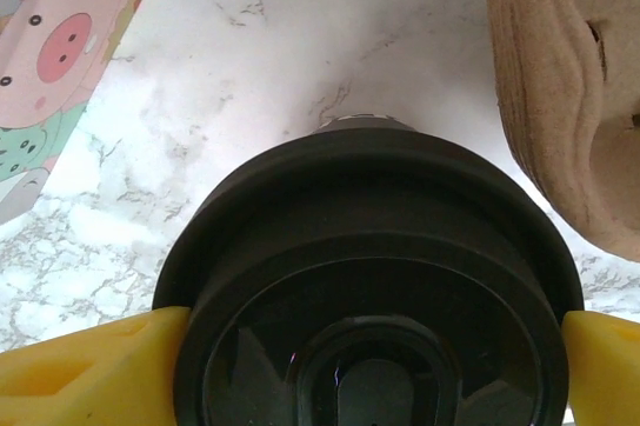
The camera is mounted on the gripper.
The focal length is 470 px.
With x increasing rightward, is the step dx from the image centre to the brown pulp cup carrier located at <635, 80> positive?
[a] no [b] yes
b
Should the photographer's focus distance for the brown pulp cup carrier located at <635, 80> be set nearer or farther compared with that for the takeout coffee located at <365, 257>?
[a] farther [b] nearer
a
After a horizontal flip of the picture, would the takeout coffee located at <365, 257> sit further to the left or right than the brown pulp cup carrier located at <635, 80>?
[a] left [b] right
b
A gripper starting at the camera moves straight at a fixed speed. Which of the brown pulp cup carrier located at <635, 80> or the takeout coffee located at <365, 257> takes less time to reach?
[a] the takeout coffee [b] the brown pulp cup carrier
a
